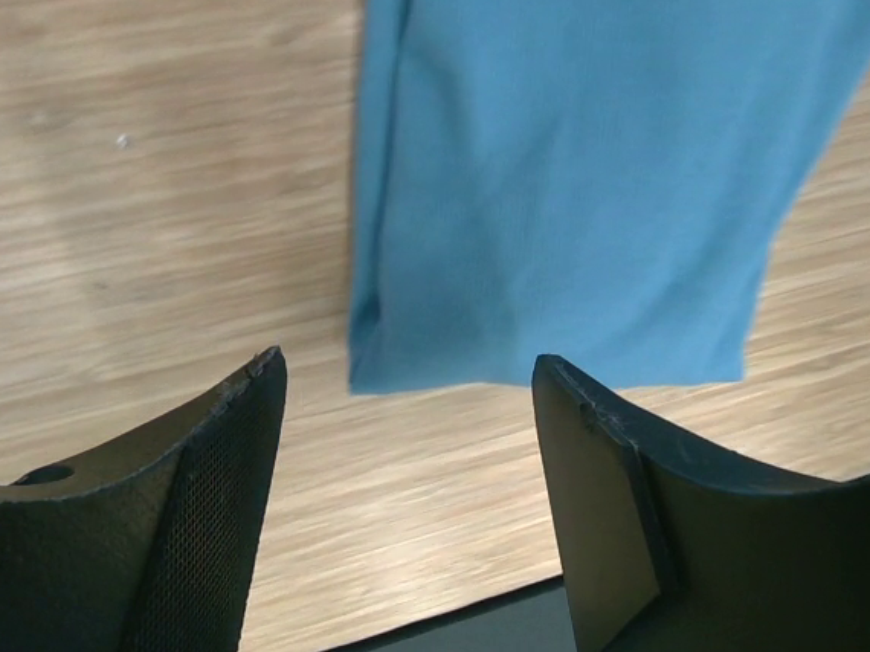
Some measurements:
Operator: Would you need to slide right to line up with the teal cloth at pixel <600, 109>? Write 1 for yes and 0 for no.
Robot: 1
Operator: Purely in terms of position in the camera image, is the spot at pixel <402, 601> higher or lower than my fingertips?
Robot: lower
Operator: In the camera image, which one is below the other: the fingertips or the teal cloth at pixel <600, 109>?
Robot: the fingertips
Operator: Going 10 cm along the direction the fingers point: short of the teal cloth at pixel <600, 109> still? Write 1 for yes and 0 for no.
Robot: 0
